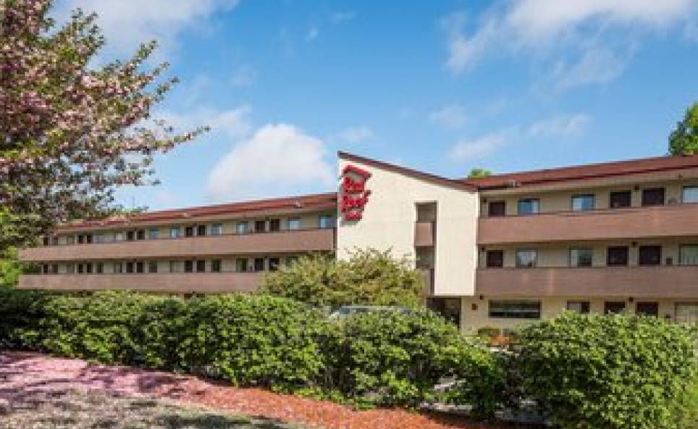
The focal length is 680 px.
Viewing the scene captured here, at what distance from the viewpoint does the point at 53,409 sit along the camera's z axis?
1077cm

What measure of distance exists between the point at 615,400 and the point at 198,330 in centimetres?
907

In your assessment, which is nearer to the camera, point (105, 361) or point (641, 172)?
point (105, 361)

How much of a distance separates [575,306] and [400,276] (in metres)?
9.80

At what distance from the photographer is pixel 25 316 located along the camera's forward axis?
20.7 m

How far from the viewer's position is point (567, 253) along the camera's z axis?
3686 centimetres

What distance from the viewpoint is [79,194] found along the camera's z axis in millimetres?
17398

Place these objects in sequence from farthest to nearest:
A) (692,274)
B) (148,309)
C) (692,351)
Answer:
(692,274), (148,309), (692,351)

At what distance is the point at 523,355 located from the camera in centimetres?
1119

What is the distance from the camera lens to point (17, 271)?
252 ft

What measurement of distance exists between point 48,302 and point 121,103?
9079mm

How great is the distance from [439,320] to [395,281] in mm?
22246

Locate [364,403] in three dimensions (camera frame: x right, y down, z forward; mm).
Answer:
(293, 3564, 12714)

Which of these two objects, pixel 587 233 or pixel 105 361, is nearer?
pixel 105 361

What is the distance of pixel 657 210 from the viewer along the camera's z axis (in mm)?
32359

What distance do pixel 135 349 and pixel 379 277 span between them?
18.8 meters

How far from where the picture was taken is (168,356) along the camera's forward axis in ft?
54.4

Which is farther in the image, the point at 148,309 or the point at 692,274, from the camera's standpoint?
the point at 692,274

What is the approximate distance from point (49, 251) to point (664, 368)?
2807 inches

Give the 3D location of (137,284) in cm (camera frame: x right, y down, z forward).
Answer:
(-1861, 616, 5959)

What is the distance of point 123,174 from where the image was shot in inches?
694

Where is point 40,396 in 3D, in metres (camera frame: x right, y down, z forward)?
(-5.50, 3.24, 12.03)

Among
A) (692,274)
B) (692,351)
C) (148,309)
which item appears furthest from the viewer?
(692,274)
